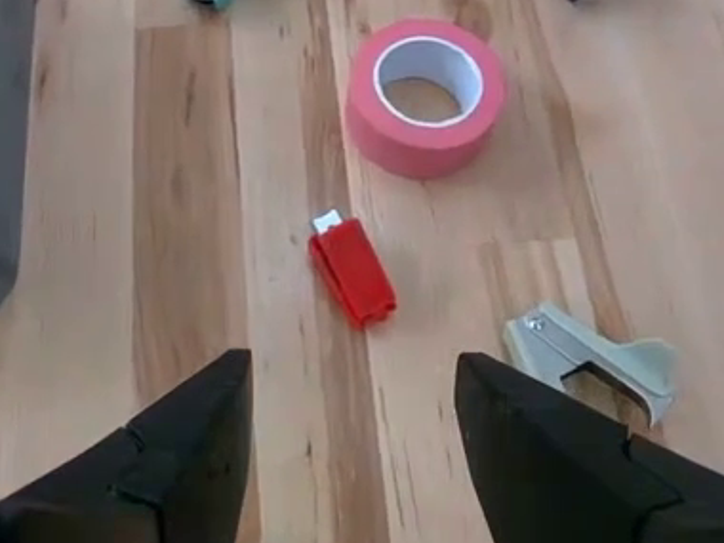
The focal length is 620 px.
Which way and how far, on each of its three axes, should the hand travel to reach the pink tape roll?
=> right: 45 millimetres; up: 41 millimetres; forward: 184 millimetres
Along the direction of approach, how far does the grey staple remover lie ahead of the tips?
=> 96 millimetres
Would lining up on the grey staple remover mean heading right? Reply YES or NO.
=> YES
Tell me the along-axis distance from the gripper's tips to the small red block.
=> 114 millimetres
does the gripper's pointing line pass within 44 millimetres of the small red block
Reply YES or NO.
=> YES
